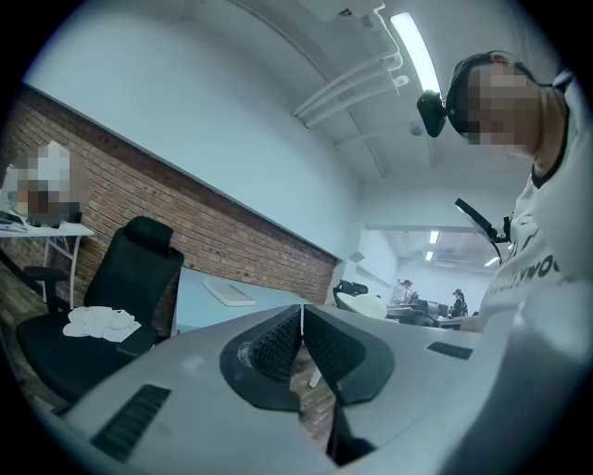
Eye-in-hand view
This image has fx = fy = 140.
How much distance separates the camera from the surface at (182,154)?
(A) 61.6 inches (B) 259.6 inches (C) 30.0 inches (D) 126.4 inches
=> (C) 30.0 inches
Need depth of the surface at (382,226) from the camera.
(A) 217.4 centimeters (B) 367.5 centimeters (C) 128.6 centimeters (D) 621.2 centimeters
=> (A) 217.4 centimeters
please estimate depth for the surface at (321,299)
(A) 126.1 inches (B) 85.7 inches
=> (B) 85.7 inches
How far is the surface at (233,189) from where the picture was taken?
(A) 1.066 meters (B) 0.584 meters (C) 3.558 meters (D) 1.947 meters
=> (A) 1.066 meters
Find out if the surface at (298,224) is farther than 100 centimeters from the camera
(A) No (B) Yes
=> (B) Yes
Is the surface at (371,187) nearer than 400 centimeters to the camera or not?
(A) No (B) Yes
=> (B) Yes
